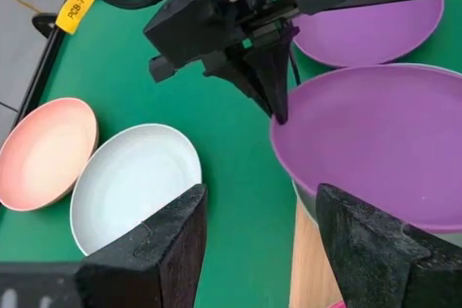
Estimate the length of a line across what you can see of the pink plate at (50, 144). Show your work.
True span ≈ 19.6 cm
Edge pixels: (10, 208), (79, 100)
Span in pixels = √((79 − 10)² + (208 − 100)²) = 128 px
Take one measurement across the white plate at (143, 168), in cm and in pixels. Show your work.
True span ≈ 19.2 cm
Edge pixels: (71, 218), (186, 138)
Span in pixels = √((186 − 71)² + (218 − 138)²) = 140 px
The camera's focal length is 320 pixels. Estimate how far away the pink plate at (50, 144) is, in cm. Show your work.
Distance from the camera = focal length × true span / span in pixels = 320 × 19.6 / 128 = 49.0 cm
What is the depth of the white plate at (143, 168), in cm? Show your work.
Distance from the camera = focal length × true span / span in pixels = 320 × 19.2 / 140 = 43.9 cm
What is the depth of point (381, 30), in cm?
42.3
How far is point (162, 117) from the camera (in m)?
0.486
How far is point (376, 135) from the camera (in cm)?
29.2
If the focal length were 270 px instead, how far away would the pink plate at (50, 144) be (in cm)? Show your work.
Distance from the camera = focal length × true span / span in pixels = 270 × 19.6 / 128 = 41.3 cm
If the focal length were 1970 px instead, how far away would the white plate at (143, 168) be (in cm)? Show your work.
Distance from the camera = focal length × true span / span in pixels = 1970 × 19.2 / 140 = 270.2 cm
